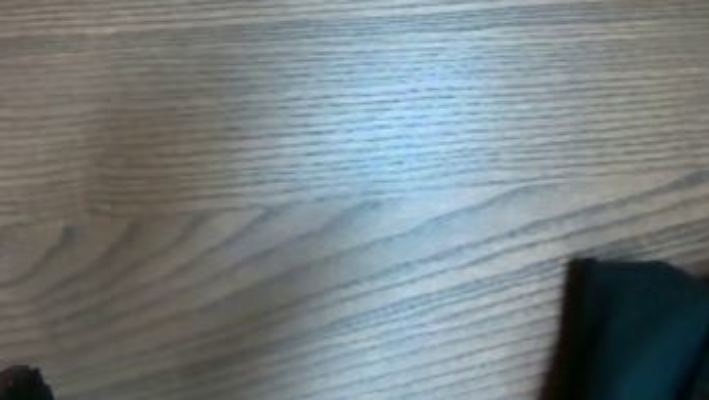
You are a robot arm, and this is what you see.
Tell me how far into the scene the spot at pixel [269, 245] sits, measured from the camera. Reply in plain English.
Along the camera's viewing axis, the spot at pixel [269, 245] is 33.1 cm out.
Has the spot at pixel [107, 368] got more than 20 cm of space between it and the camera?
yes
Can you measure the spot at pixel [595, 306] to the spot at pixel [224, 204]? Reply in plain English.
The spot at pixel [595, 306] and the spot at pixel [224, 204] are 18.9 cm apart.
